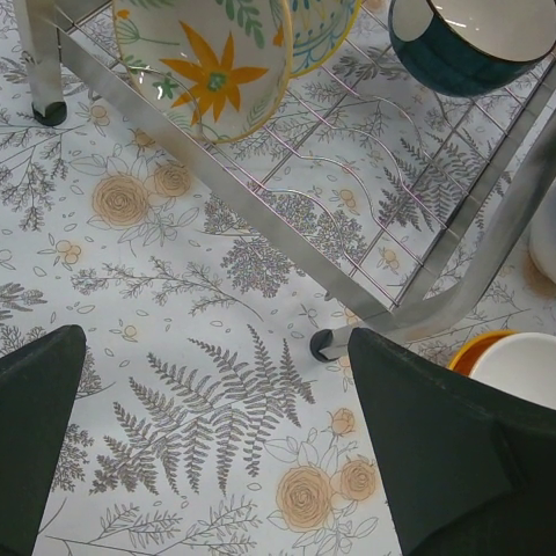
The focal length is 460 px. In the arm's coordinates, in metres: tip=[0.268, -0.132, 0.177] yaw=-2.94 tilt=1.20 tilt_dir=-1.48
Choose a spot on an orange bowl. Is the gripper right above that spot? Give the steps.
Orange bowl: pixel (465, 359)
Spot straight below the gripper: (153, 380)
Offset right in the image ≈ 0.196 m
Offset up in the image ≈ 0.013 m
Image right, in the arm's axes = (cos(yaw), sin(yaw)) = (cos(-2.94), sin(-2.94)) = (-0.980, -0.200)
Image up, in the arm's axes = (-sin(yaw), cos(yaw)) = (0.200, -0.980)
Move = offset right × image right + offset up × image up = 0.196 × (-0.980, -0.200) + 0.013 × (0.200, -0.980) = (-0.189, -0.052) m
New position = tip + move = (0.268, -0.132) + (-0.189, -0.052) = (0.079, -0.184) m
Distance to move = √((-0.189)² + (-0.052)²) = 0.196 m
Lined up (within 0.02 m)? 0.196 ≥ 0.02, so no
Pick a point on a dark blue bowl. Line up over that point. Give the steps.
Dark blue bowl: pixel (439, 57)
Spot straight below the gripper: (153, 380)
Offset right in the image ≈ 0.166 m
Offset up in the image ≈ 0.204 m
Image right, in the arm's axes = (cos(yaw), sin(yaw)) = (cos(-2.94), sin(-2.94)) = (-0.980, -0.200)
Image up, in the arm's axes = (-sin(yaw), cos(yaw)) = (0.200, -0.980)
Move = offset right × image right + offset up × image up = 0.166 × (-0.980, -0.200) + 0.204 × (0.200, -0.980) = (-0.122, -0.233) m
New position = tip + move = (0.268, -0.132) + (-0.122, -0.233) = (0.146, -0.365) m
Distance to move = √((-0.122)² + (-0.233)²) = 0.263 m
Lined up to begin with (within 0.02 m)? 0.263 ≥ 0.02, so no
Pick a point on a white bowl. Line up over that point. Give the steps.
White bowl: pixel (536, 367)
Spot straight below the gripper: (153, 380)
Offset right in the image ≈ 0.258 m
Offset up in the image ≈ 0.010 m
Image right, in the arm's axes = (cos(yaw), sin(yaw)) = (cos(-2.94), sin(-2.94)) = (-0.980, -0.200)
Image up, in the arm's axes = (-sin(yaw), cos(yaw)) = (0.200, -0.980)
Move = offset right × image right + offset up × image up = 0.258 × (-0.980, -0.200) + 0.010 × (0.200, -0.980) = (-0.251, -0.061) m
New position = tip + move = (0.268, -0.132) + (-0.251, -0.061) = (0.017, -0.193) m
Distance to move = √((-0.251)² + (-0.061)²) = 0.258 m
Lined up to begin with (within 0.02 m)? 0.258 ≥ 0.02, so no
